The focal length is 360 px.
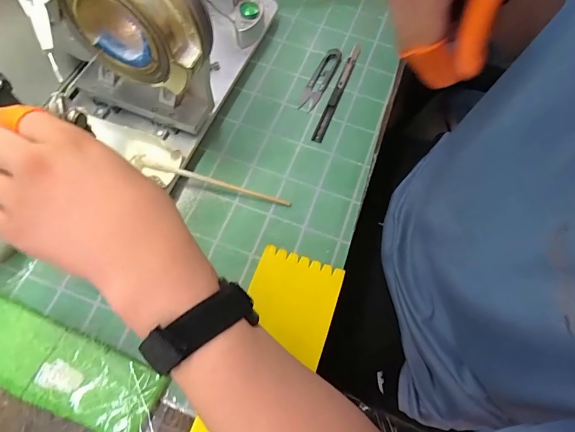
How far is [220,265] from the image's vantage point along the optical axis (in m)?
0.35

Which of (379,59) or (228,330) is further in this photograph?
(379,59)

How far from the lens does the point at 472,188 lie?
12.46 inches

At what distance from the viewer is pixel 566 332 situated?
0.695ft

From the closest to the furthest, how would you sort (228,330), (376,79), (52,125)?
(228,330) < (52,125) < (376,79)

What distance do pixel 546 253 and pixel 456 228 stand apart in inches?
3.71

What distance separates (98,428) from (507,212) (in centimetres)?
36.0

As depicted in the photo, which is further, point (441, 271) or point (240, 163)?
point (240, 163)

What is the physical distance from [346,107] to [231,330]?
0.32m

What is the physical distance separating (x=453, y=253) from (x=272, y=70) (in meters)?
0.30

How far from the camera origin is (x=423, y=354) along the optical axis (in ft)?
1.32

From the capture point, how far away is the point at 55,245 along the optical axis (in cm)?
20.5

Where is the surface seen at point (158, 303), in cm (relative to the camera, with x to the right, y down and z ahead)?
(-7.0, 4.8, 19.6)

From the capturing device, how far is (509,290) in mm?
263

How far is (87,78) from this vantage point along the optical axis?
0.38 m

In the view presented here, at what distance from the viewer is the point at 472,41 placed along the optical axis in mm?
272

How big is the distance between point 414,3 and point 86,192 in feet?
0.82

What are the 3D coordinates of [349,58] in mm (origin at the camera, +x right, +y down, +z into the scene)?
(80, -201, 460)

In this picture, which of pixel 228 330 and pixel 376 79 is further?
pixel 376 79

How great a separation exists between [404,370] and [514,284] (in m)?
0.22

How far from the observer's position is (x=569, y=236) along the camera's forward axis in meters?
0.22

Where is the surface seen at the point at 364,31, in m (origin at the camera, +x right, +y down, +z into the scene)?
(0.102, -0.246, 0.480)

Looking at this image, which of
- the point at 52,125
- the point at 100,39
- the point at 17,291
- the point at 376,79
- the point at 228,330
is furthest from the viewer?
the point at 376,79
